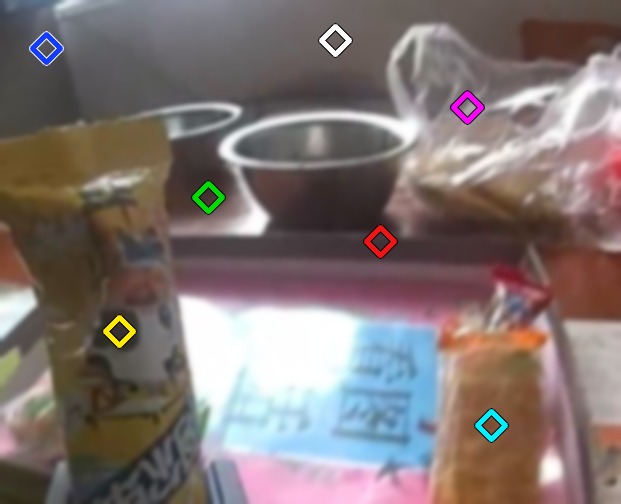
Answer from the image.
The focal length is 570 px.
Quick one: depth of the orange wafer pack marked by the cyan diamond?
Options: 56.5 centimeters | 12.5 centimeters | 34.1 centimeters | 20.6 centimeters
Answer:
20.6 centimeters
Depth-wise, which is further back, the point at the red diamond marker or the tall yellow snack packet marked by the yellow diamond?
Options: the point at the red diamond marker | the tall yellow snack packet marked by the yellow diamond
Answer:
the point at the red diamond marker
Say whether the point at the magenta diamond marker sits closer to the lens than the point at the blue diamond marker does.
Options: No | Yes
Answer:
Yes
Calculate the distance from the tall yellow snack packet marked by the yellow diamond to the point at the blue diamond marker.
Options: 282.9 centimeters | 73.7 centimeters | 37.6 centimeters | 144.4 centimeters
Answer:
144.4 centimeters
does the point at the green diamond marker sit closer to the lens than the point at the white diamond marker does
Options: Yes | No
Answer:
Yes
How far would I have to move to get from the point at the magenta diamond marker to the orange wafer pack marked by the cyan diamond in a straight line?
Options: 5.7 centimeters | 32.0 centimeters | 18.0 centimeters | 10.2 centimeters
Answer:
32.0 centimeters
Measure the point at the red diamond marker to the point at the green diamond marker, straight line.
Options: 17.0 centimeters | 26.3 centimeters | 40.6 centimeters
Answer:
26.3 centimeters
